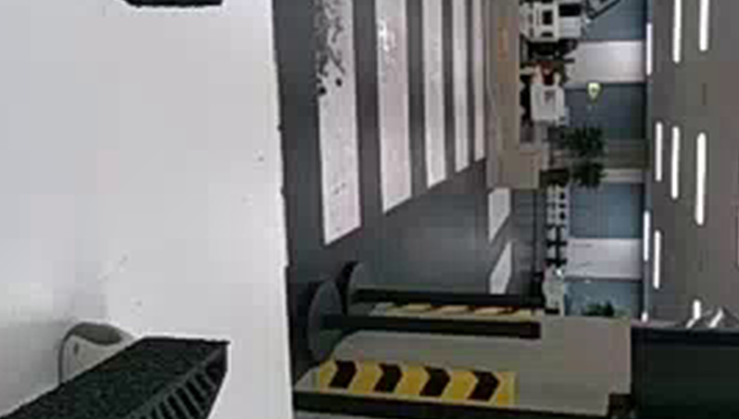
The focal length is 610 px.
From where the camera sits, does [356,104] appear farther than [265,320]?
Yes

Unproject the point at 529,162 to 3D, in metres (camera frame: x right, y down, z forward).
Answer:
(1.809, -0.531, 6.635)

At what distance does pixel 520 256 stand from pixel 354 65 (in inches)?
313.53

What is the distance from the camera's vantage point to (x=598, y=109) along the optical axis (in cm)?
1268.4

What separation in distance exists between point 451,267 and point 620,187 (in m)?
9.122

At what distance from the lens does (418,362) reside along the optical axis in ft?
8.036

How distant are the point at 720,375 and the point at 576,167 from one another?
480.26 inches

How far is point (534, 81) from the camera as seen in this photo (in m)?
8.646

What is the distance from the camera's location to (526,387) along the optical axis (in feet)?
7.362

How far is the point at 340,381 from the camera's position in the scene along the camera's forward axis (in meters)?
2.471

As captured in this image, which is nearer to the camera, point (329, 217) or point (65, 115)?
point (65, 115)

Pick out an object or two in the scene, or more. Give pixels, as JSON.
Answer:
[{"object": "scanner", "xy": [93, 348]}]

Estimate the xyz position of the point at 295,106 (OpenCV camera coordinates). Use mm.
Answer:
(-266, -385, 2282)

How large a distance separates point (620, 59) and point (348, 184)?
38.146 ft

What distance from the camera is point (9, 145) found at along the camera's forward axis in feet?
1.135

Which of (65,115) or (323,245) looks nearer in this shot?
(65,115)

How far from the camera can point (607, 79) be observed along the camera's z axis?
12.604m

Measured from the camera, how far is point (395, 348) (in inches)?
101.61
